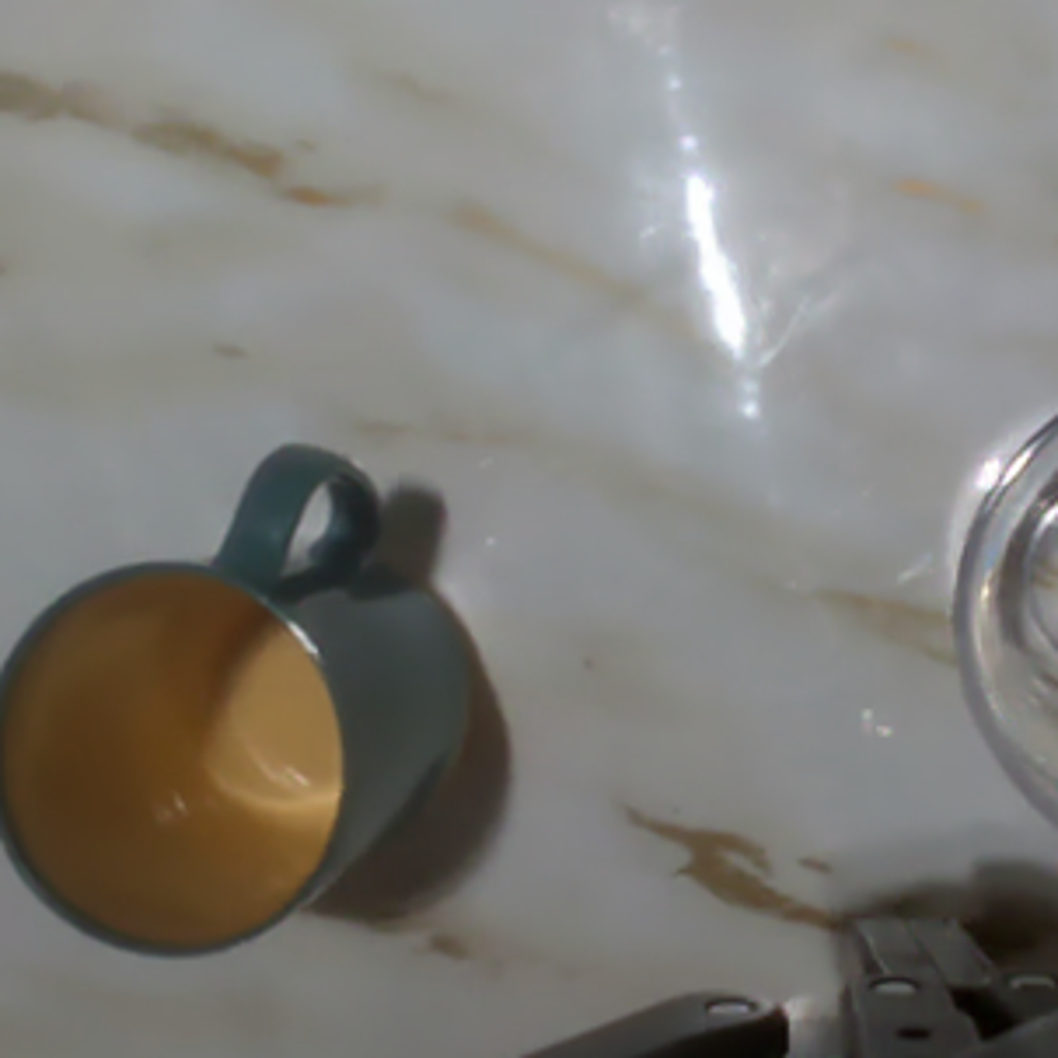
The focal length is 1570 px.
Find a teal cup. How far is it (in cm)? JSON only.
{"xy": [228, 693], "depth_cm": 43.4}
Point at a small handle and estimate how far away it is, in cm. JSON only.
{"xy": [298, 473], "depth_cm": 34.5}
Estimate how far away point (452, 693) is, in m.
0.406
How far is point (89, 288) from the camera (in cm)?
43.6
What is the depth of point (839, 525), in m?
0.410
